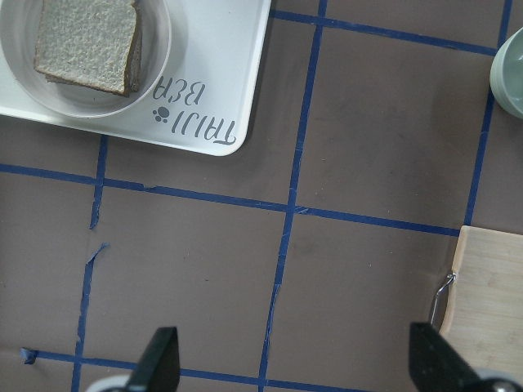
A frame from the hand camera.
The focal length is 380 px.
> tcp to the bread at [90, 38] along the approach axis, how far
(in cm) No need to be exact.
29 cm.
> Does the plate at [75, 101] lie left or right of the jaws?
Left.
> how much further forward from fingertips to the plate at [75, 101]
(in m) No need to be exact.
0.33 m.
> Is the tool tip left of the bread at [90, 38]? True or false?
False.
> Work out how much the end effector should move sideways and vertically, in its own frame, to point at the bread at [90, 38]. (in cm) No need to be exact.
Left: 21 cm; up: 20 cm.
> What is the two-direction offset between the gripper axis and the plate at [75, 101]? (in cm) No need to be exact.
Left: 24 cm; up: 14 cm.
